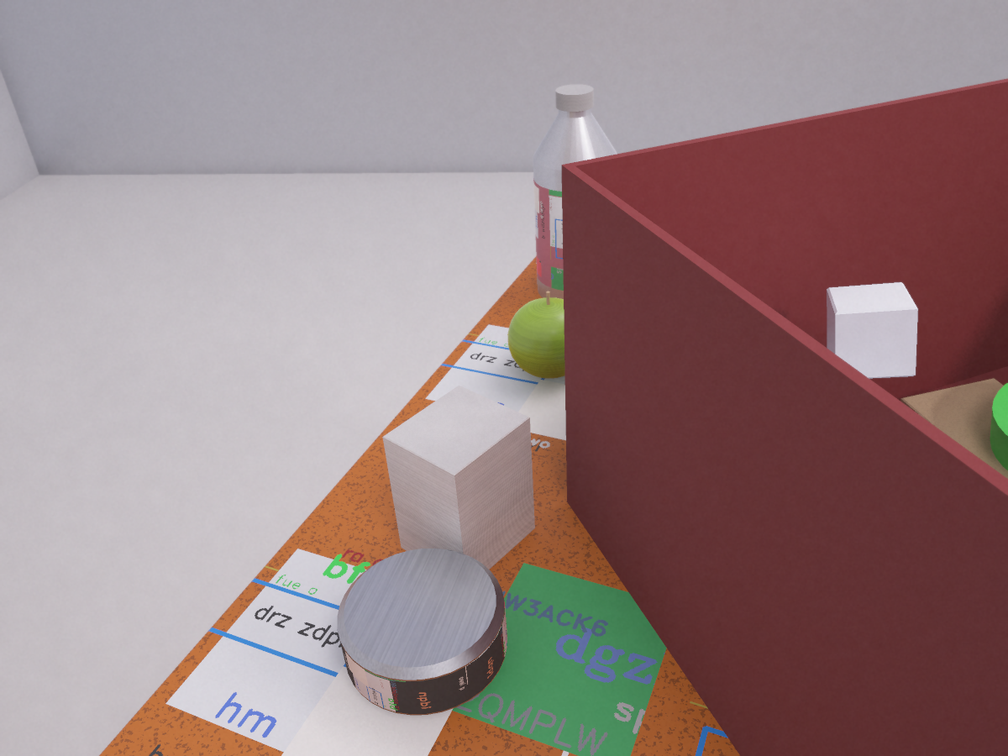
Input: What distance separates the cube at column 874, row 328 from the camera? Measure in centimetres. Round it.
Output: Around 44 cm.
Input: Is it the can at column 423, row 631 or the spot at pixel column 307, row 286 that's farther from the camera?
Output: The spot at pixel column 307, row 286 is deeper.
Input: please estimate depth for the block at column 463, row 477
Measure in centimetres. Round it.
Output: Estimated at 44 cm.
Input: In this photo, does the spot at pixel column 858, row 324 lie less than 90 cm from the point the shot was taken from? Reply YES or NO.
Output: YES
Input: Which one's nearer, the spot at pixel column 749, row 135 or the spot at pixel column 757, row 9?
Output: That would be the spot at pixel column 749, row 135.
Input: distance camera the spot at pixel column 635, row 574
Measure in centimetres. Round it.
Output: 46 cm or so.
